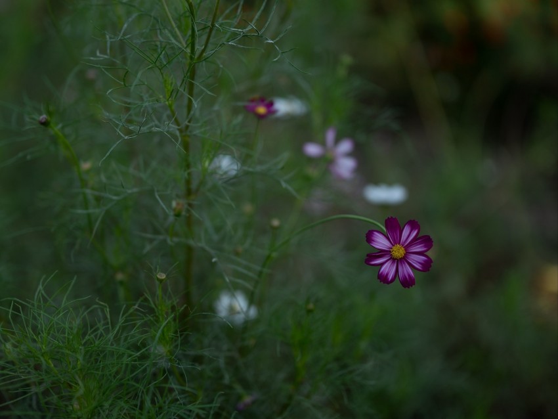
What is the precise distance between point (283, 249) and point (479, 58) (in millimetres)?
2139

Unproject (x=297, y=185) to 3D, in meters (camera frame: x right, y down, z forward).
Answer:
(0.04, -0.05, 1.22)

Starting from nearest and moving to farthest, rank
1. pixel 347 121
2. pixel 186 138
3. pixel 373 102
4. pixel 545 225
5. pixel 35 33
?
pixel 186 138
pixel 347 121
pixel 35 33
pixel 545 225
pixel 373 102

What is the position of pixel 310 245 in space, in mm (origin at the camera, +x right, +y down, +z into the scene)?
(76, 89, 1397)

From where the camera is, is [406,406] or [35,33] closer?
[406,406]

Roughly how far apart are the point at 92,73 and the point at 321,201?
533mm

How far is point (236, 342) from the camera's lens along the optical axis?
1.04m

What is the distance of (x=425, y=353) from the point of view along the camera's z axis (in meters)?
1.49

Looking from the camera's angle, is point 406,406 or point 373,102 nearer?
point 406,406

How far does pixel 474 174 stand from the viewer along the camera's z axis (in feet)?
7.04

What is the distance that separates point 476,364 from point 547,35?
6.21 ft

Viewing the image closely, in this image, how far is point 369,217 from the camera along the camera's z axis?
6.19 ft

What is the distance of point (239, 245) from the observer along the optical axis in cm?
109

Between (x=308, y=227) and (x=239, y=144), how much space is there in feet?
1.58

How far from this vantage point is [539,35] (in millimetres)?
2701

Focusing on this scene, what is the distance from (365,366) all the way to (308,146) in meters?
0.44

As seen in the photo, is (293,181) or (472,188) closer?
(293,181)

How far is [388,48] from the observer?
2732 mm

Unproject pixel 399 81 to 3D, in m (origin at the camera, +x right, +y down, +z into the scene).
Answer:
(0.61, -0.65, 2.92)

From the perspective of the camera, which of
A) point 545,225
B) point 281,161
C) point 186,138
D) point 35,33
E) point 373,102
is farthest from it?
point 373,102

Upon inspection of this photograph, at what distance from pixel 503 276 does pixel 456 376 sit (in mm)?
628

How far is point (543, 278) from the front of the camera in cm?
192

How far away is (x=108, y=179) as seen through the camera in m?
1.12
